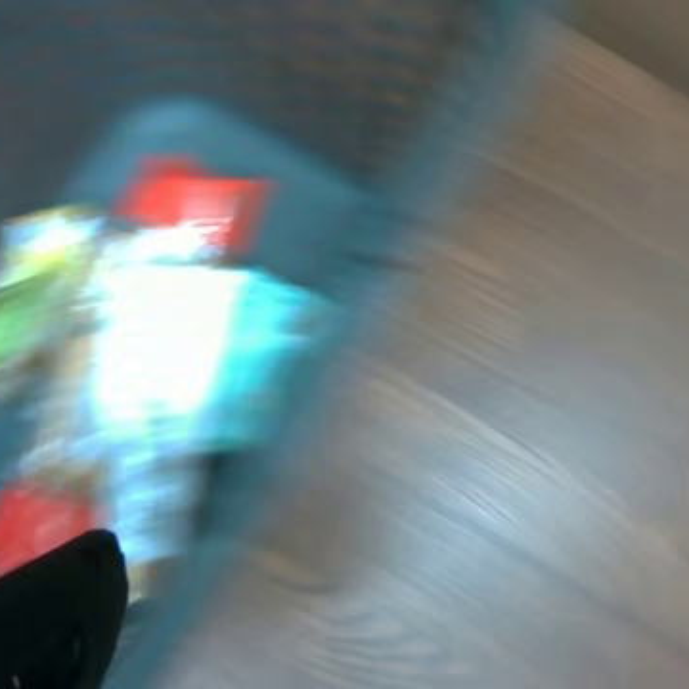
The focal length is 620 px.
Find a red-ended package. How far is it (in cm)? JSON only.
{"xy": [178, 198], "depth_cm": 45.1}
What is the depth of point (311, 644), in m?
0.44
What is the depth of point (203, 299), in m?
0.43
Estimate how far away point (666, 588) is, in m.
0.48
